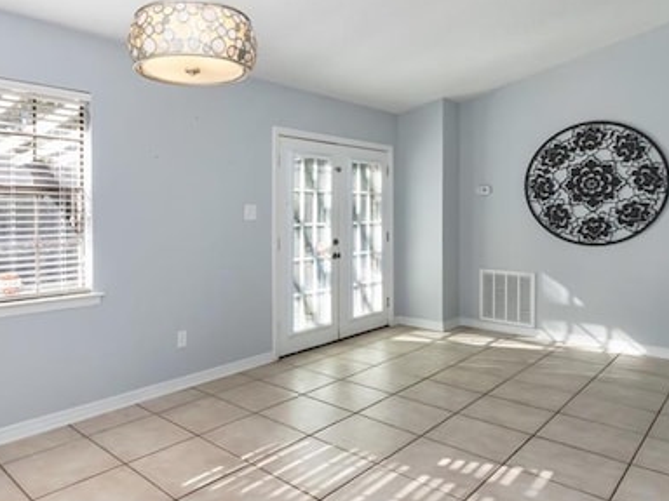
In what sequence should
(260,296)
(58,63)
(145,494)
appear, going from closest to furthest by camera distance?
1. (145,494)
2. (58,63)
3. (260,296)

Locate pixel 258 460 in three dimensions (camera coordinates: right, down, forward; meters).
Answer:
(-0.41, 1.10, 2.68)

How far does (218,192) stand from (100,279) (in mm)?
1146

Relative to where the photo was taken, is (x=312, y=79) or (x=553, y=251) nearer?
(x=312, y=79)

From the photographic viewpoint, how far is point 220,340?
3.91 meters

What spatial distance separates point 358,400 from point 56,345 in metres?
2.00

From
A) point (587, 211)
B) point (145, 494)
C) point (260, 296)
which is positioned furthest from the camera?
point (587, 211)

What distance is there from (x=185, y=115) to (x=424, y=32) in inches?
73.1

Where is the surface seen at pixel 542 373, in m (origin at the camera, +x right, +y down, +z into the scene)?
(1.62, 0.96, 4.30)

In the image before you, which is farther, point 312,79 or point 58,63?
point 312,79

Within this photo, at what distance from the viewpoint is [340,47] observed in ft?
12.3

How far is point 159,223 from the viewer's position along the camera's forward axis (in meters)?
3.39

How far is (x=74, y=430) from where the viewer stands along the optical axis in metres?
2.89

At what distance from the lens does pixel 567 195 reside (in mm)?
5083

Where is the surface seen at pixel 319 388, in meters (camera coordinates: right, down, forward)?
(-0.13, 1.01, 3.79)

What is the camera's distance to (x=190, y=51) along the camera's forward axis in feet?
4.59

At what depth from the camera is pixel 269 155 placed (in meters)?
4.21

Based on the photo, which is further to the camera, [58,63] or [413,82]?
[413,82]

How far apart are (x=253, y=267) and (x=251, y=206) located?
51cm

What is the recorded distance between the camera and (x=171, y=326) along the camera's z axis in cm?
353

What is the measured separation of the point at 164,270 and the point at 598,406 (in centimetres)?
306

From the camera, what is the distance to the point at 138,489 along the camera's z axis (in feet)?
7.63

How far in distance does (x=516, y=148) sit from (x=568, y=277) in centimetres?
137
